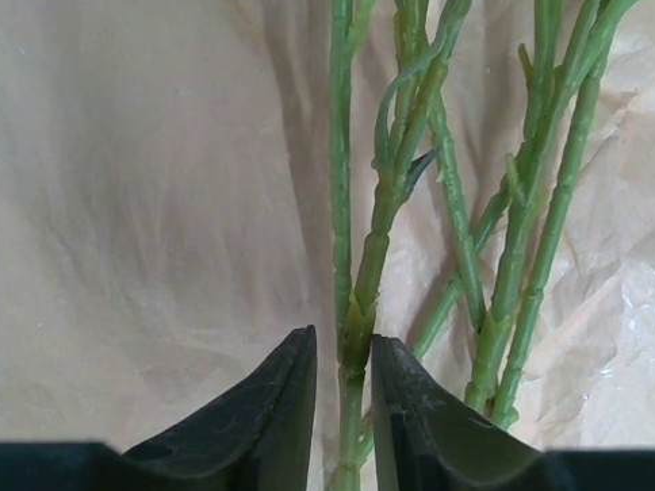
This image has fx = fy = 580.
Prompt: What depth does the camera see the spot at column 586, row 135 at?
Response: 14.4 centimeters

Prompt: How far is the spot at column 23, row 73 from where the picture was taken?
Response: 14.7 centimeters

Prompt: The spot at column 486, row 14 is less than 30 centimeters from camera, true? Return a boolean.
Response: true

